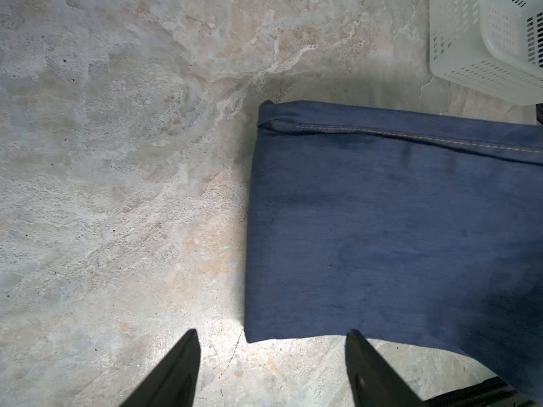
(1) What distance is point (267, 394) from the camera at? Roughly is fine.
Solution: approx. 28 centimetres
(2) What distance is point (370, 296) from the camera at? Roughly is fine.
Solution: approx. 27 centimetres
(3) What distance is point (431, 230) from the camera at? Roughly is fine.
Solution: approx. 23 centimetres
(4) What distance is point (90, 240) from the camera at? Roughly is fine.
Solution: approx. 23 centimetres
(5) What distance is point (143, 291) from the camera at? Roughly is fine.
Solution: approx. 24 centimetres
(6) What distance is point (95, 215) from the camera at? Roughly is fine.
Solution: approx. 24 centimetres
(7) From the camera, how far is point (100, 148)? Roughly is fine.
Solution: approx. 24 centimetres
